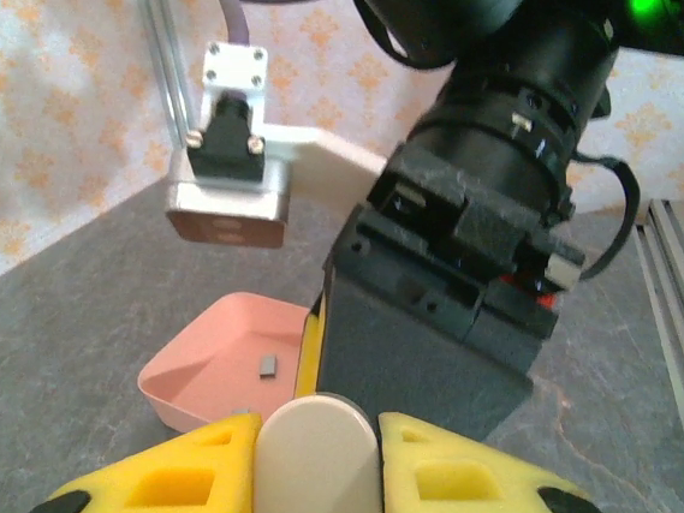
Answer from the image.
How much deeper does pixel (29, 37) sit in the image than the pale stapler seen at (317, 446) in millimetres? 485 mm
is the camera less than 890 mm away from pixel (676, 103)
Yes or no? yes
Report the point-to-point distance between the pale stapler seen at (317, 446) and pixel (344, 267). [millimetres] 59 mm
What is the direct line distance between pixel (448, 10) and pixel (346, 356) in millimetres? 112 mm
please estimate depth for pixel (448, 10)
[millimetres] 149 mm
